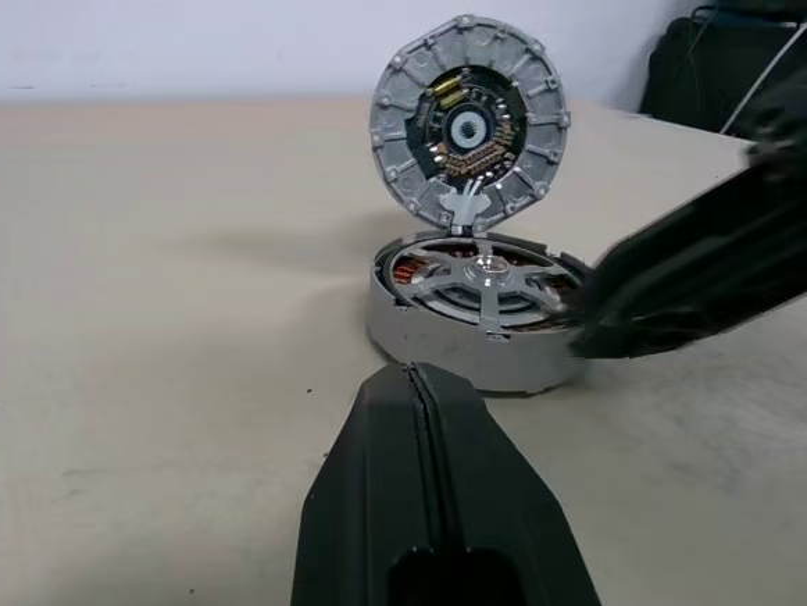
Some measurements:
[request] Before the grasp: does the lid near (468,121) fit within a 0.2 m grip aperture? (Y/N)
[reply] Y
